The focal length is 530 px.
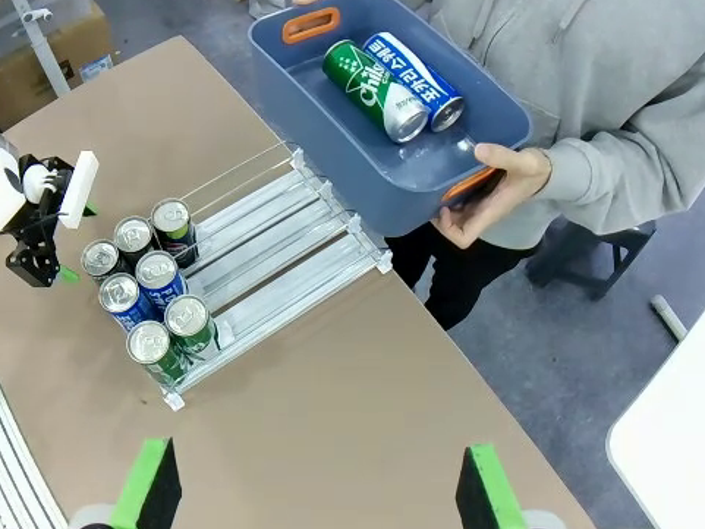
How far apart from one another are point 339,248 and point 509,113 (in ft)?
1.10

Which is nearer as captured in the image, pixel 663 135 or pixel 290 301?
pixel 663 135

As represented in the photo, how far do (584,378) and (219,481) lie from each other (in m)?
1.47

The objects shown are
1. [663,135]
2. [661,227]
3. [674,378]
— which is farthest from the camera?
[661,227]

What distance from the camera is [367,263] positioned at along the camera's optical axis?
2.579 feet

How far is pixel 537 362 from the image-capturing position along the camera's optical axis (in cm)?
171.7

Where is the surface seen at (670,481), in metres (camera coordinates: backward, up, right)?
(-0.690, -0.333, 0.522)

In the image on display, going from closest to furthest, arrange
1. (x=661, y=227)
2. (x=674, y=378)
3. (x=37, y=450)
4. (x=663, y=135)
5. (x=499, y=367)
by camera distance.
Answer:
(x=663, y=135) < (x=37, y=450) < (x=674, y=378) < (x=499, y=367) < (x=661, y=227)

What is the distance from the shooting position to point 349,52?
1.966ft

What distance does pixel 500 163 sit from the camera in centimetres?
49.3

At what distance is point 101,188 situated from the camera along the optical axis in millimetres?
812

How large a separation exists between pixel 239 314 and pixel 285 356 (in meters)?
0.09

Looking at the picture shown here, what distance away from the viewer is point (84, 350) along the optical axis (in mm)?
693

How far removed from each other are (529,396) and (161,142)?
139.0 cm

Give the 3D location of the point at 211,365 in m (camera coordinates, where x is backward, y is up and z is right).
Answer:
(-0.692, -0.137, -0.192)

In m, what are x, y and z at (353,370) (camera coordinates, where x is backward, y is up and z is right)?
(-0.720, -0.146, 0.003)

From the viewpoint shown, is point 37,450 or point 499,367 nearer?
point 37,450

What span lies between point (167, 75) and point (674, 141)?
860mm

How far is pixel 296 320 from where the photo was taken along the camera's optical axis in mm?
744

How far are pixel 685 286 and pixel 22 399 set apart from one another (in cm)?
227.3

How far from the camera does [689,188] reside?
552 mm

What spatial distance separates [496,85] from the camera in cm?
56.7

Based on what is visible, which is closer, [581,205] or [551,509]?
[581,205]
